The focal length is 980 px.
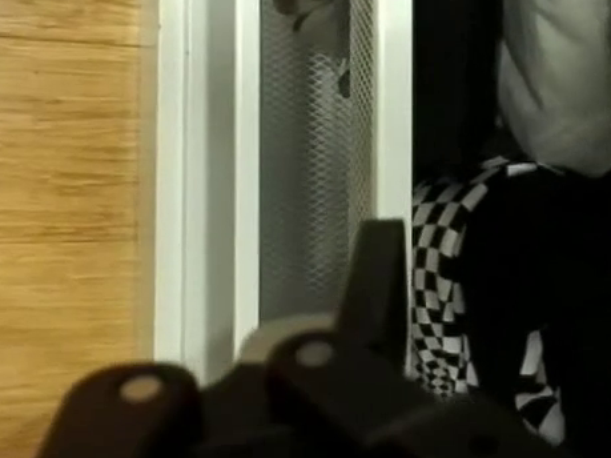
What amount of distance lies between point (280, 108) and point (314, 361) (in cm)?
47.5

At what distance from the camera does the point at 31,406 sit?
0.720m

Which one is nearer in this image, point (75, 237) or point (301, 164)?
point (301, 164)

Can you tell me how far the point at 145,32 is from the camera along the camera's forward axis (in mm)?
703

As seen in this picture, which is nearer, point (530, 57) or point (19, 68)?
point (530, 57)

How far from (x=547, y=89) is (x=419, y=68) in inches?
1.80

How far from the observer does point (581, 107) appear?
12.78 inches

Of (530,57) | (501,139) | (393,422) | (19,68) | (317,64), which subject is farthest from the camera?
(19,68)

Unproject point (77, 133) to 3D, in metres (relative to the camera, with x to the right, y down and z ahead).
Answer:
(-0.154, -0.068, 0.712)

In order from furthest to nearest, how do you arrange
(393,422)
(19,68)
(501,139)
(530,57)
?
(19,68), (501,139), (530,57), (393,422)

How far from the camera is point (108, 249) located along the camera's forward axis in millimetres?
726

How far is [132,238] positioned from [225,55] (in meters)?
0.161

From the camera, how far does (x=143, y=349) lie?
0.717 meters

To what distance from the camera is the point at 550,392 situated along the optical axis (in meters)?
0.316

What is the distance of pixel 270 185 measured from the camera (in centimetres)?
57.1

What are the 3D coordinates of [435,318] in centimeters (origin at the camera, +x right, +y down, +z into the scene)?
(4.7, 3.2, 34.8)

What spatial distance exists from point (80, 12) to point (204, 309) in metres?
0.225

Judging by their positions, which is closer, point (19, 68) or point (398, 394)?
point (398, 394)

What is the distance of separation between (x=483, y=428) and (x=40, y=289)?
0.650m

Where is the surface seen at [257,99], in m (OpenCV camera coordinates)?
(-0.023, -0.066, 0.500)

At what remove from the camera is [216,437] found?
0.383 ft

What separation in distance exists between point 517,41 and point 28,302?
18.39 inches

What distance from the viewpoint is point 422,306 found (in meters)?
0.353
